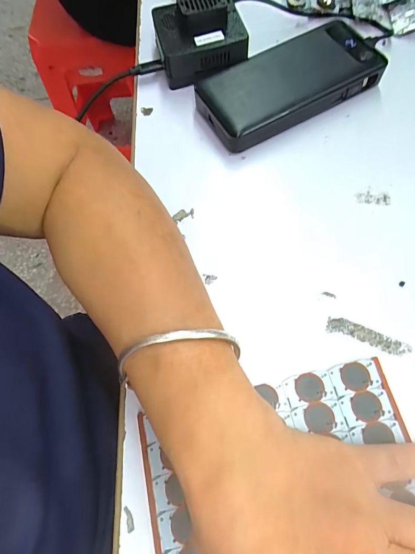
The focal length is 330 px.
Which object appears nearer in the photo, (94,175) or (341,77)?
(94,175)

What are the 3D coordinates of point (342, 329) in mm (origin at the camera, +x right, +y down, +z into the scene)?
(93, 36, 227)

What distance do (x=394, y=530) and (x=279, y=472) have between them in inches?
2.57

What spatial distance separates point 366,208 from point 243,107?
0.13 m

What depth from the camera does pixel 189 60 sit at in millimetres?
302

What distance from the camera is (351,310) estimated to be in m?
0.23

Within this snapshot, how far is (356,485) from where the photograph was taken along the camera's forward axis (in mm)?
165

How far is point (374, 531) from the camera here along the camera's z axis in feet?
0.50

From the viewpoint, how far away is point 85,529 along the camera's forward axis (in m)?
0.22

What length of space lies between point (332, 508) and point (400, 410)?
85 millimetres

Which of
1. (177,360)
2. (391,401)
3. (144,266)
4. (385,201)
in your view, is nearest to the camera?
(177,360)

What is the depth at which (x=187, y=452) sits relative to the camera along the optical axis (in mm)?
148

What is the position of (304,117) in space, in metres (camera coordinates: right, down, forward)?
(0.086, -0.141, 0.293)

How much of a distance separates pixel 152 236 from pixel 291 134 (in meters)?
0.18

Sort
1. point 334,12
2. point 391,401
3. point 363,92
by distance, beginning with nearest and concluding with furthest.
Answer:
1. point 391,401
2. point 363,92
3. point 334,12

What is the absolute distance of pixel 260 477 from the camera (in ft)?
0.48

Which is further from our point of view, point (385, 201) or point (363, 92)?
point (363, 92)

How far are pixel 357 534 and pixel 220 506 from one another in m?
0.06

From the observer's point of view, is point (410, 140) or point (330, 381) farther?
point (410, 140)

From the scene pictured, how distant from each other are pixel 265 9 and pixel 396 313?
1.065ft

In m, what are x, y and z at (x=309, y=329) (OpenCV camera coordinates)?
(0.070, 0.036, 0.227)

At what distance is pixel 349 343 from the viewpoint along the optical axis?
0.22 m

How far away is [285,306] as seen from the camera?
0.773ft
